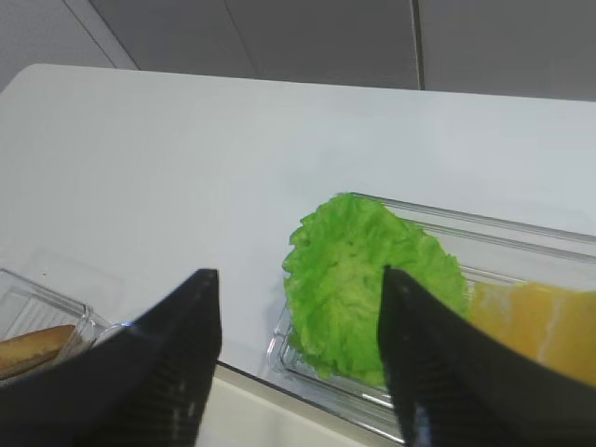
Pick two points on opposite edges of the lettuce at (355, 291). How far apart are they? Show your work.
Physical size ≈ 12.4 cm
Edges: (292, 344), (425, 233)
Size in the image = √((425 - 292)² + (344 - 233)²) = 173 px
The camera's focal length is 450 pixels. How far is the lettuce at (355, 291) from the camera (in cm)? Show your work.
Distance = focal length · physical size / size in the image = 450 · 12.4 / 173 = 32.3 cm
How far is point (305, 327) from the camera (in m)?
0.270
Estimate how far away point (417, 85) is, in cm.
85.1
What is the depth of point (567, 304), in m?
0.274
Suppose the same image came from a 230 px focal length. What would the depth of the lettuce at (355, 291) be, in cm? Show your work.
Distance = focal length · physical size / size in the image = 230 · 12.4 / 173 = 16.5 cm
